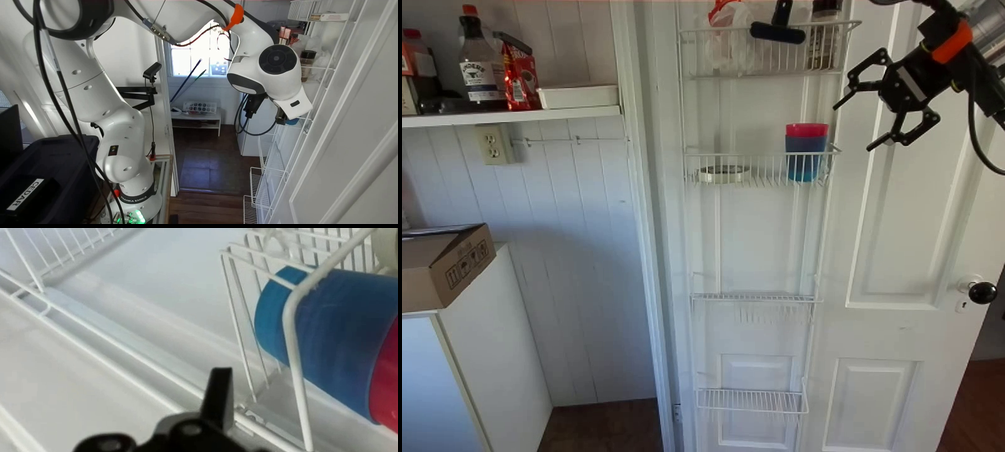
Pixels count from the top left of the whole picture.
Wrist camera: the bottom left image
Of the spot at pixel [136, 313] and the spot at pixel [15, 292], the camera is closer to the spot at pixel [136, 313].
Of the spot at pixel [158, 283] and the spot at pixel [289, 319], the camera is closer to the spot at pixel [289, 319].
Of the spot at pixel [74, 374] and the spot at pixel [137, 248], the camera is closer to the spot at pixel [74, 374].
The z-distance from the camera to the spot at pixel [129, 258] is 51.3 cm.
Straight-line distance, the spot at pixel [129, 258] to the spot at pixel [74, 374]: 17.1 cm.
